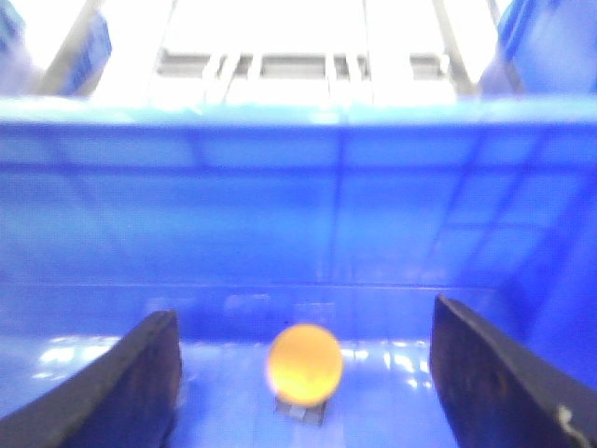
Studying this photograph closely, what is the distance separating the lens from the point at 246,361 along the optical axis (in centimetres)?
31.1

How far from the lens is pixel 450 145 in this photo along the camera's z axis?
0.22m

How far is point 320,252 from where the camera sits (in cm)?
30.0

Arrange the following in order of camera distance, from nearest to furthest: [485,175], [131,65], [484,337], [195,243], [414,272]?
[484,337], [485,175], [195,243], [414,272], [131,65]

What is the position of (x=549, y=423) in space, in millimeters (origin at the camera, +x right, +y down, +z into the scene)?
(36, 30, 66)

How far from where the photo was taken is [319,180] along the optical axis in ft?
0.80

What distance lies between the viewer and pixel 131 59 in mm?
554

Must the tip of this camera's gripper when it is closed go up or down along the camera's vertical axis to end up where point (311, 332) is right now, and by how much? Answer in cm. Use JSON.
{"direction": "down", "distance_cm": 3.0}

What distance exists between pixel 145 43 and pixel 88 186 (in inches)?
15.10

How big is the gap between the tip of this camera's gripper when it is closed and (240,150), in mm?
131

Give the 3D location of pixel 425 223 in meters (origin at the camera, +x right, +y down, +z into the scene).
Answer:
(0.077, 0.006, 0.274)

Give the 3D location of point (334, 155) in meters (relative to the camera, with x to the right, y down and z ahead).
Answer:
(0.019, -0.029, 0.228)

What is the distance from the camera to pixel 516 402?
76 millimetres

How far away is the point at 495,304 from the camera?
32.8 cm

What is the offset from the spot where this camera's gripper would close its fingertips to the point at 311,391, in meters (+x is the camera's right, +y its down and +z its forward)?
(0.004, 0.054, 0.107)

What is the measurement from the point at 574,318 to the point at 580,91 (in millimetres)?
187

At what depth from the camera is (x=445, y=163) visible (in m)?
0.23

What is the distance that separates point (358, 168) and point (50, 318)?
0.24 meters

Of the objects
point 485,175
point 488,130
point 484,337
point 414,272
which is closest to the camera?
point 484,337

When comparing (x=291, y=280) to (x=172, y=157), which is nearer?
(x=172, y=157)

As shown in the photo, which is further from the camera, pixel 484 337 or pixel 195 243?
pixel 195 243

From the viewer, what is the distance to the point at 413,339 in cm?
31.8

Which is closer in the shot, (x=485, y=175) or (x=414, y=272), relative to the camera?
(x=485, y=175)

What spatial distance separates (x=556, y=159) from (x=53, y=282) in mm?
335

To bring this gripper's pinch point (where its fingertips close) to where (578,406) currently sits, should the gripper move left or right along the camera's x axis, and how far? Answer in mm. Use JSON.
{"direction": "right", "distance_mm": 39}

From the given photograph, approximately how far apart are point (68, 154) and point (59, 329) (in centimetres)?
15.2

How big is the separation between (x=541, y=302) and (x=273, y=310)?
0.572 ft
